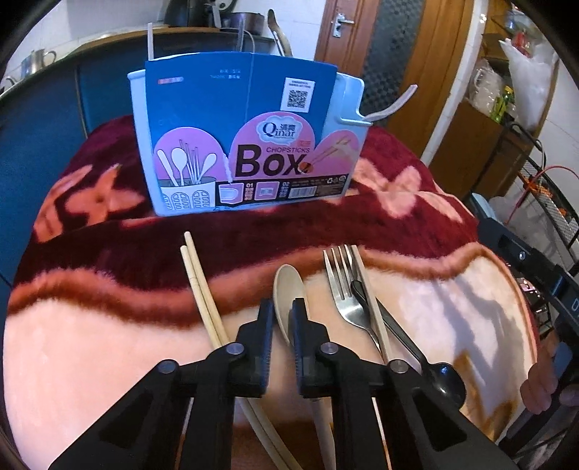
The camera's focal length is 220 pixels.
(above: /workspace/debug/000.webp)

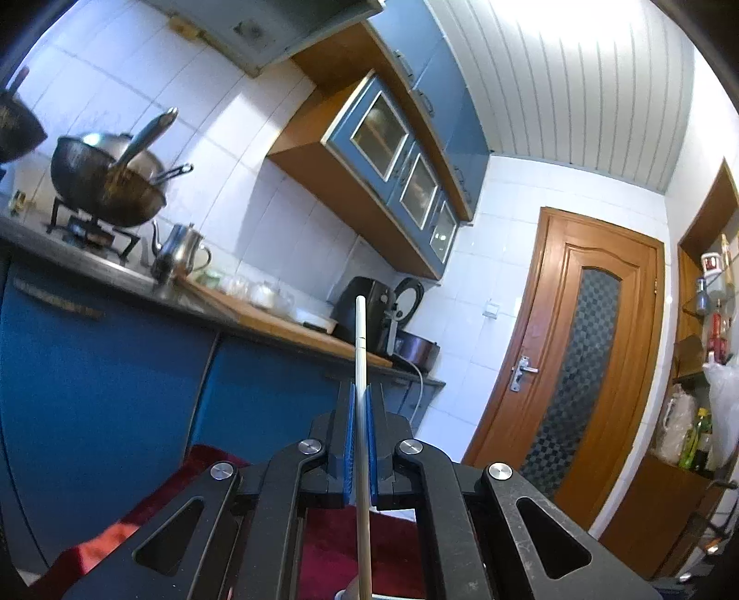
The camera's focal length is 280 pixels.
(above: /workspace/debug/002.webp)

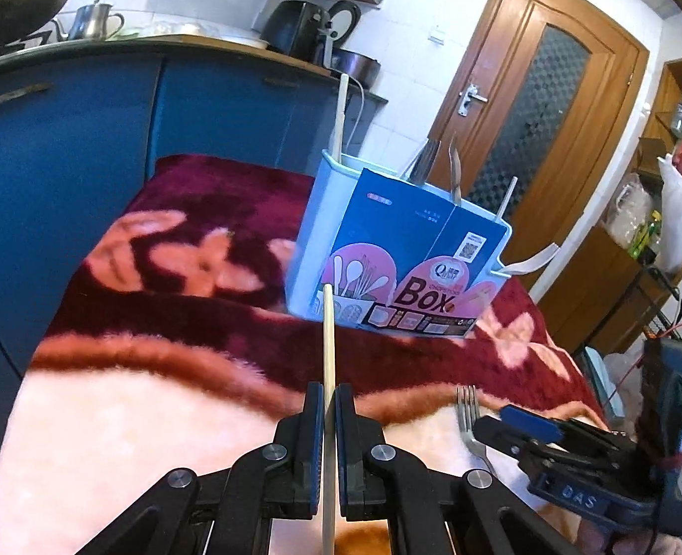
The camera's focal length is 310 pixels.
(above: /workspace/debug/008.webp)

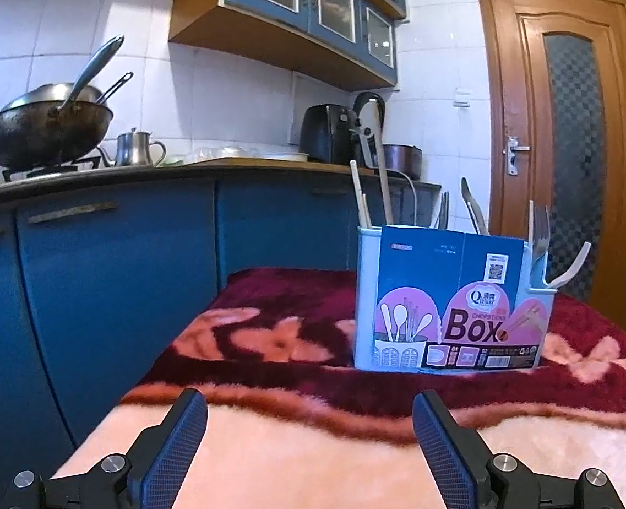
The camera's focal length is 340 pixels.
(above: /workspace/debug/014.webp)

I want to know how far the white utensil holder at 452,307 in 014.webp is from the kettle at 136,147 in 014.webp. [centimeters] ~94.8 centimeters
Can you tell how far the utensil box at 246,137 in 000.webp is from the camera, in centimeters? ~13.2 centimeters
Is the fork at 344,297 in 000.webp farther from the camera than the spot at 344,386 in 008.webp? yep
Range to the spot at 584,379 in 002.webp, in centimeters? ~106.6 centimeters
